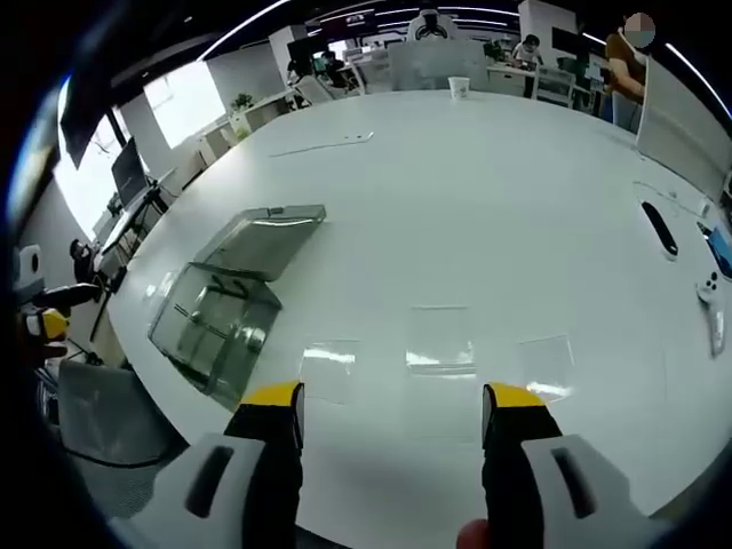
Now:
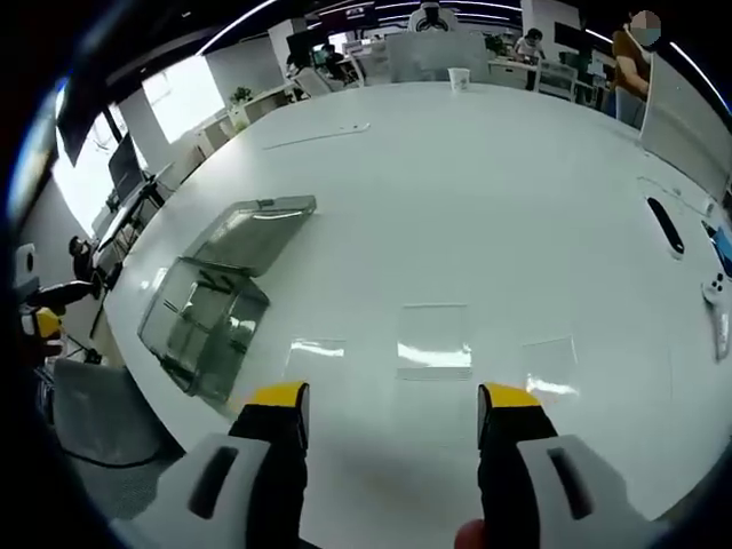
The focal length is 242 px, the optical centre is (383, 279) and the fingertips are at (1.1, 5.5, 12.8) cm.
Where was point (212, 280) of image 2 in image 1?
[221, 285]
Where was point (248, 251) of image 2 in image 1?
[259, 256]
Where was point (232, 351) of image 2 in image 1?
[246, 354]
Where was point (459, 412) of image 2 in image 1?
[464, 410]
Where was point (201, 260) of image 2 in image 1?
[214, 265]
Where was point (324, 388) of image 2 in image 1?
[337, 387]
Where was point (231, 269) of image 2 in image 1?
[245, 274]
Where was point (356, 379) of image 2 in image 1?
[367, 378]
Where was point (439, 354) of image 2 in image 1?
[443, 354]
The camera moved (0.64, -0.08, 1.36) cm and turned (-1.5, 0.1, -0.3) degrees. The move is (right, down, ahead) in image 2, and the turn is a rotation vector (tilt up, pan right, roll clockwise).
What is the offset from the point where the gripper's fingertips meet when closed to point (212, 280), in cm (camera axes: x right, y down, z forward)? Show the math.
Match in image 1: (221, 285)
Lens distortion: too large to triangulate
Depth ≈ 23.3 cm
Right of the camera ≈ -20.1 cm
Down from the camera ≈ 0.1 cm
Offset = (right, down, depth) - fingertips = (-20.1, 0.1, 23.3) - (1.1, 5.5, 12.8) = (-21.2, -5.4, 10.5) cm
If I closed now, would that point be between the fingertips? no
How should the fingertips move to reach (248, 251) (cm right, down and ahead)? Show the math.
Match in image 1: (259, 256)
Lens distortion: too large to triangulate
Depth ≈ 22.7 cm
Right of the camera ≈ -14.2 cm
Down from the camera ≈ -3.1 cm
Offset = (right, down, depth) - fingertips = (-14.2, -3.1, 22.7) - (1.1, 5.5, 12.8) = (-15.3, -8.6, 9.9) cm
If I closed now, would that point be between the fingertips? no
